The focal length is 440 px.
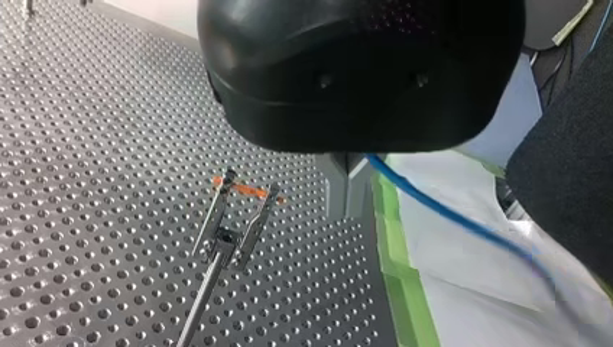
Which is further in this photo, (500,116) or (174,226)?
(500,116)

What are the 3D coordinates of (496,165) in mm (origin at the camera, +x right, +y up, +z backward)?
(408, 48, -970)

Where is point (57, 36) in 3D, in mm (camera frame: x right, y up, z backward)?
(-359, 212, -622)

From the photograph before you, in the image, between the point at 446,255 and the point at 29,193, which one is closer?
the point at 29,193

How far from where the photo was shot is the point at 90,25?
69.1 centimetres

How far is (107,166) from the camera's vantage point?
0.451m

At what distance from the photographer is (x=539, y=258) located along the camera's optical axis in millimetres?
702

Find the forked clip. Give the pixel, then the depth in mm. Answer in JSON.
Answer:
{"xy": [226, 234], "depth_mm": 256}

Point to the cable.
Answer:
[440,210]

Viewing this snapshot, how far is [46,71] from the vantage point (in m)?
0.544

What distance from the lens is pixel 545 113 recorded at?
2.834 ft

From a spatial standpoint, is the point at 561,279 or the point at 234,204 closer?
the point at 234,204

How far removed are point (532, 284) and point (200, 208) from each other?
1.539ft

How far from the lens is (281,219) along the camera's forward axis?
498 mm

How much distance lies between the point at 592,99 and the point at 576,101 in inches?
1.32

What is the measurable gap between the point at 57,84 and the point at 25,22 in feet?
0.549

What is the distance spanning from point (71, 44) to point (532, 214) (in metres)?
0.808

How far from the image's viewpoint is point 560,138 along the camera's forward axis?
785mm

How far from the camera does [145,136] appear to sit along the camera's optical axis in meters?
0.518
